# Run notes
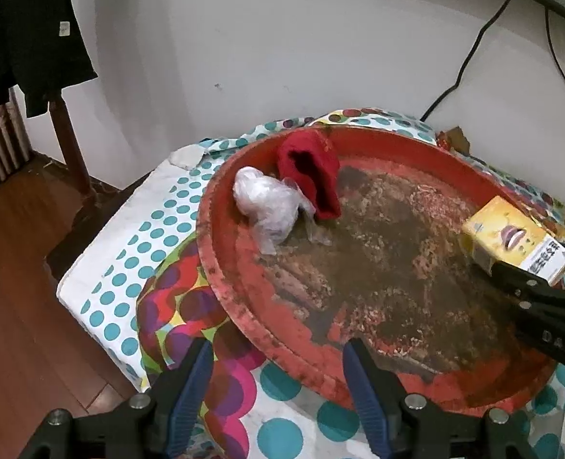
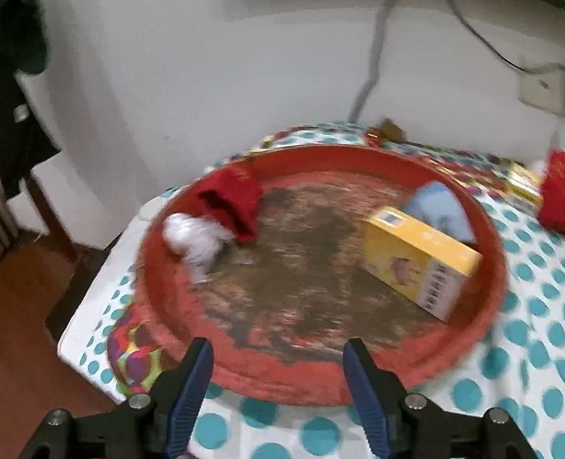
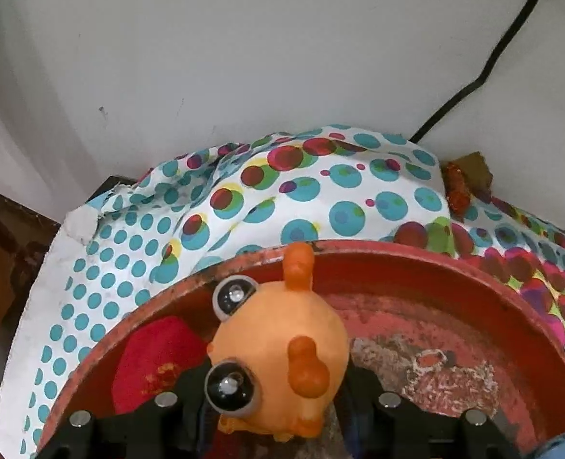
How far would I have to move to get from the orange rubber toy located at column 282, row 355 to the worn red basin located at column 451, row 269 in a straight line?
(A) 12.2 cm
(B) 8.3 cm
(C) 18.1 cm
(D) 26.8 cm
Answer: A
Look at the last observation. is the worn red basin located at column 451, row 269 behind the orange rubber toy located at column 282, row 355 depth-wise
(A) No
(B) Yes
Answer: B
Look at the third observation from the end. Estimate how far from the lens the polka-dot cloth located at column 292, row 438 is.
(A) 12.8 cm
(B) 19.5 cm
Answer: A
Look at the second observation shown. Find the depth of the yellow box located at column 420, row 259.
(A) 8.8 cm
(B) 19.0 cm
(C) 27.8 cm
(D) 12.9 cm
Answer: B
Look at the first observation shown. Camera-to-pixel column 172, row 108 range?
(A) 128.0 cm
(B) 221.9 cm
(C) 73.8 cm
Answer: C
